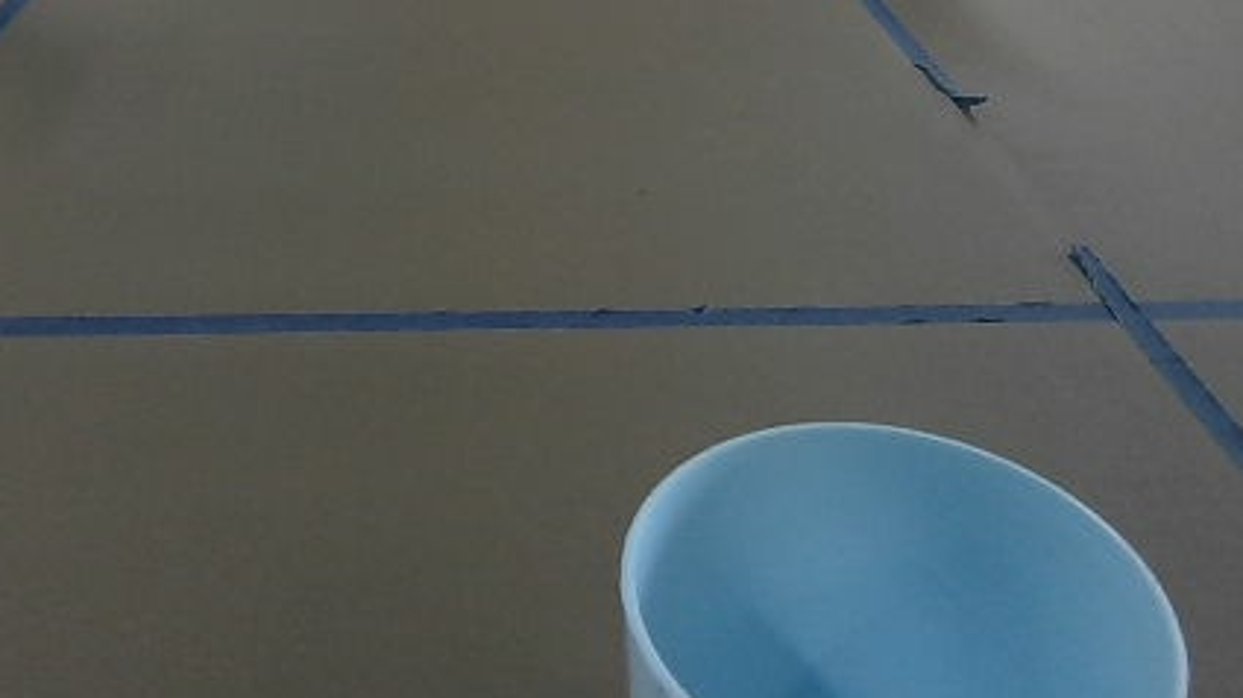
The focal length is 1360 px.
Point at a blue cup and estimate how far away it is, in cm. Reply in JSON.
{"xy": [910, 667], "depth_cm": 22.7}
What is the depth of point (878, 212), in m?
0.476
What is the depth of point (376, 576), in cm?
30.5
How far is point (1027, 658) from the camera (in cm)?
21.3
